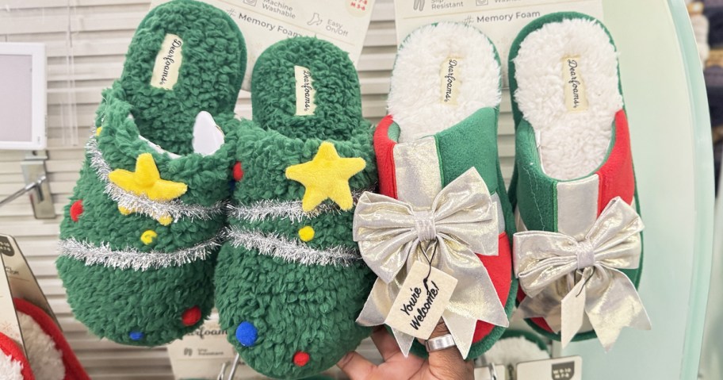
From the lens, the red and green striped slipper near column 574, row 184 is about 39.2cm away.
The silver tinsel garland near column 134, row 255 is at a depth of 38.3cm.
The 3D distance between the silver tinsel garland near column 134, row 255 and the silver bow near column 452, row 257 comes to 22.8cm.
